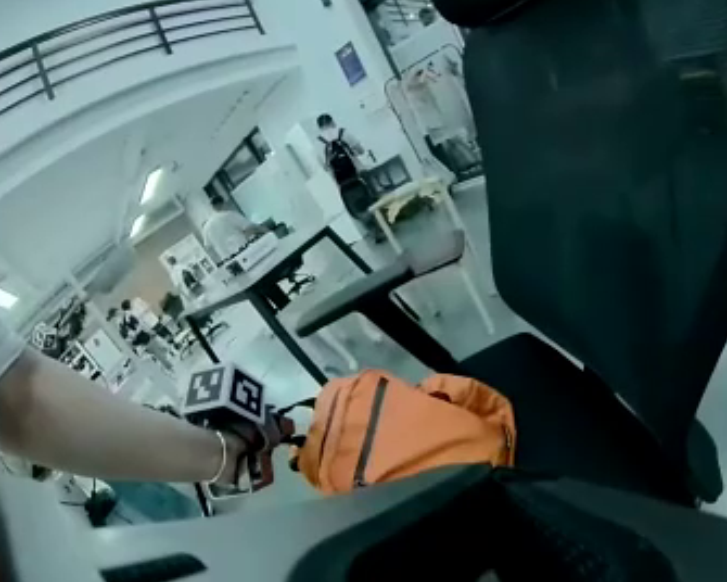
For this image, determine the depth of the black office chair located at (643,120). Give it in mm. Leave out the unit. Answer: 174
Length of the straight line joining the black office chair located at (643,120) and point (699,140)? Give it in mm. Leave out the unit. Answer: 54
What's nearer the camera in this picture, point (621,168) or point (445,72)? Answer: point (621,168)
Which is farther away in this picture, point (268,168) or point (712,150)? Answer: point (268,168)
How far from the camera would you say point (389,140) is? Give it in mm. Leave out the unit. Answer: 3774
